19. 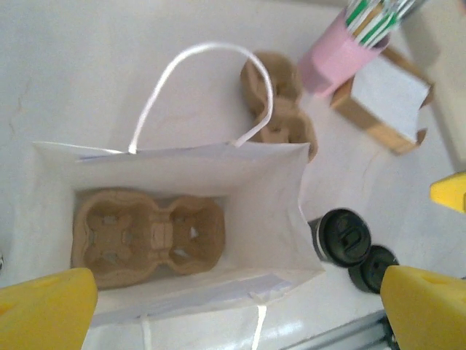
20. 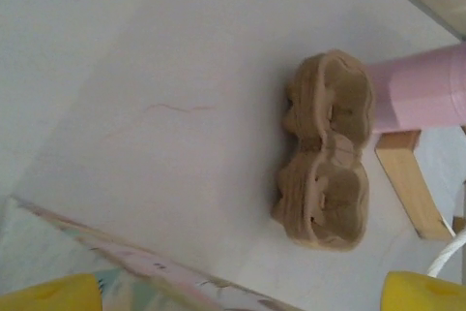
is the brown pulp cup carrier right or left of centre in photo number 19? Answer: left
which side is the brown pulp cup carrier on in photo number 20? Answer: right
